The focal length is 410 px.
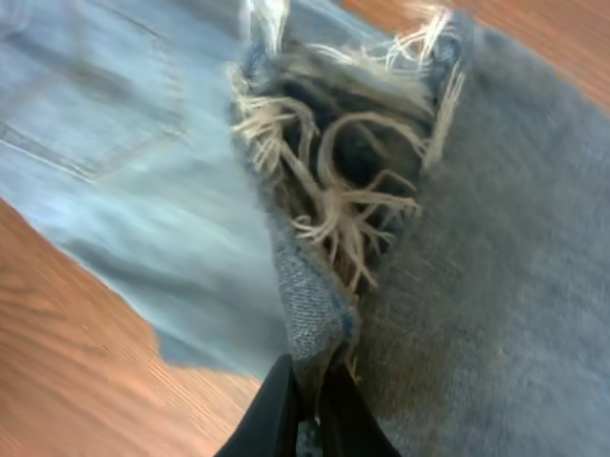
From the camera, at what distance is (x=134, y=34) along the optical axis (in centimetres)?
28.2

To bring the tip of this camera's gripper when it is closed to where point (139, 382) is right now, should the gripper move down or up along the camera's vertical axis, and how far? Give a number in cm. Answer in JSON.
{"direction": "down", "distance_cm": 8.2}

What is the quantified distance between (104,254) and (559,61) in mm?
319

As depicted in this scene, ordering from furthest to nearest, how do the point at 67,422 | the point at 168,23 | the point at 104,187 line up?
the point at 67,422 → the point at 104,187 → the point at 168,23

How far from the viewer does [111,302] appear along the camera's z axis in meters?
0.310

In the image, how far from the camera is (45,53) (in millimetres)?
301

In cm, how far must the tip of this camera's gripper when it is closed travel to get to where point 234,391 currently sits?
21.8

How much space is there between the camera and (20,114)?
0.312m

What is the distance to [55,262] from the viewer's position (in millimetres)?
319

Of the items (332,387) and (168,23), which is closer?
(332,387)

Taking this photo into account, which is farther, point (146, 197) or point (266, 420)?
point (146, 197)

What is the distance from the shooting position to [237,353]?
28.5cm

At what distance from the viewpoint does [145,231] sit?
29.5 centimetres

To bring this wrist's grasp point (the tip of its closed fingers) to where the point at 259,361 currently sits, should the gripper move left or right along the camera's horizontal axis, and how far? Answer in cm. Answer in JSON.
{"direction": "left", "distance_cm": 3.1}

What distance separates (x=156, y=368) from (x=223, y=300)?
0.081 metres

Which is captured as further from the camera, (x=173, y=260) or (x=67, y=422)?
(x=67, y=422)

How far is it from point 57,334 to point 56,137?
15.4 cm

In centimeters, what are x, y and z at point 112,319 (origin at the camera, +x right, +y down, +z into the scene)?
(-14.5, 6.9, 31.1)

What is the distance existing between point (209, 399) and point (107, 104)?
223 millimetres

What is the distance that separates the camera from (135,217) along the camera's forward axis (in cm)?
29.6

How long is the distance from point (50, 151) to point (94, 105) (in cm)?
5.2

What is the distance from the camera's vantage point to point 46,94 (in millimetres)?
304

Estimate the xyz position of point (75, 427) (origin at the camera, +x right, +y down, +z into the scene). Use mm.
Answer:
(-185, 161, 332)

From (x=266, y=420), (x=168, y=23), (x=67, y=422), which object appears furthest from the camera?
(x=67, y=422)

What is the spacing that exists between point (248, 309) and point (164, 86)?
0.160m

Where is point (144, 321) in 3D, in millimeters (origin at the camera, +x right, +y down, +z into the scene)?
(-118, 69, 304)

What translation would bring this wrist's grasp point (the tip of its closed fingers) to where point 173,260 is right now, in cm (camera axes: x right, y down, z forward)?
(-9.2, -1.2, 19.3)
